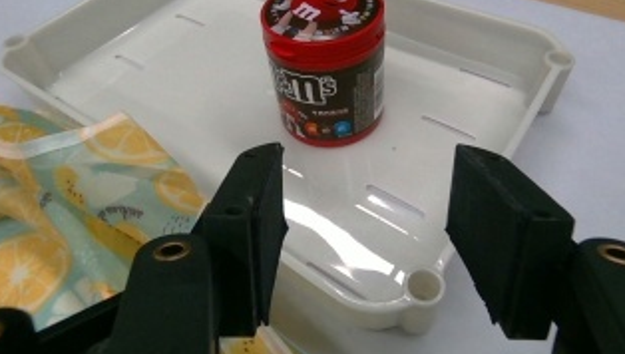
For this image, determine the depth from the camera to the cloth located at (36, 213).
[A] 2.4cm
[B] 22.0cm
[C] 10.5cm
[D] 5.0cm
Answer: B
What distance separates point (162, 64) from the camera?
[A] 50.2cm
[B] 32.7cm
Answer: B
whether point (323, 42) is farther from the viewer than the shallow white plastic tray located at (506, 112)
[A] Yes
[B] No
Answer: B
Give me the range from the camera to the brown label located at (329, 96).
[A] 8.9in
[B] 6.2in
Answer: A
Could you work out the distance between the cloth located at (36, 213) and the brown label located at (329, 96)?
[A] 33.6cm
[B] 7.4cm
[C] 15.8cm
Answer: C
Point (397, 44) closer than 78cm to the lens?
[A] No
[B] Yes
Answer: B
